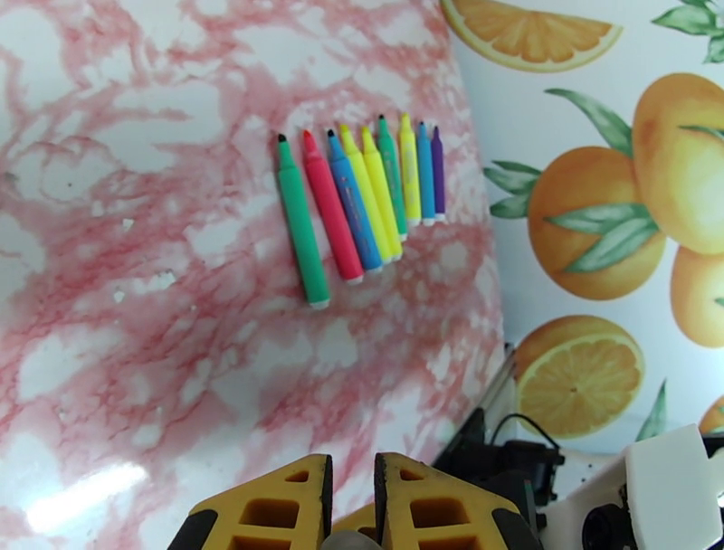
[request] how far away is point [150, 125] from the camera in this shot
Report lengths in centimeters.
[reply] 18 cm
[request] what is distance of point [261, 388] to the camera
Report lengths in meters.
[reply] 0.24 m
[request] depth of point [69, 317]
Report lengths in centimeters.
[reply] 14 cm
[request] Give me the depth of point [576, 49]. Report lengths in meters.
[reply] 0.47 m
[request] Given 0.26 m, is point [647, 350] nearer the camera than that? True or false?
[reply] false
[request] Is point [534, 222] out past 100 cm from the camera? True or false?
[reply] false
